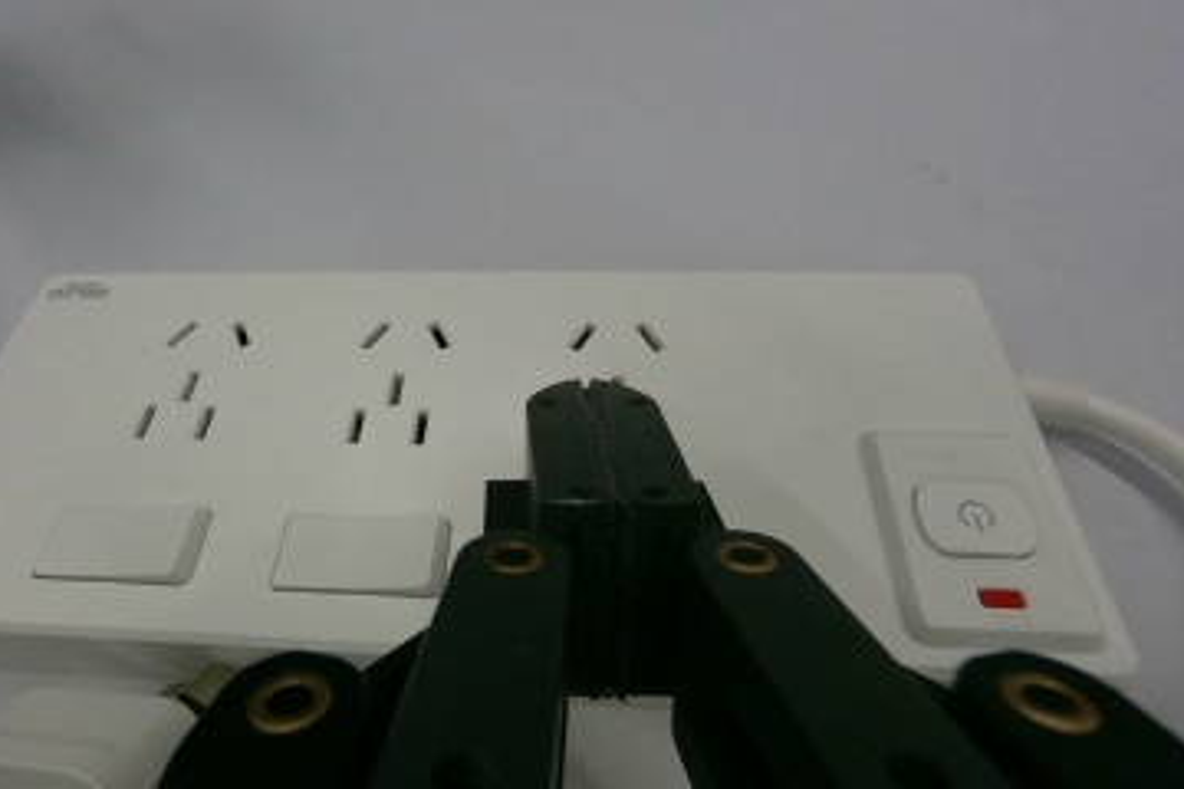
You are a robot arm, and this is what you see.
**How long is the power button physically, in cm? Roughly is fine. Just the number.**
2

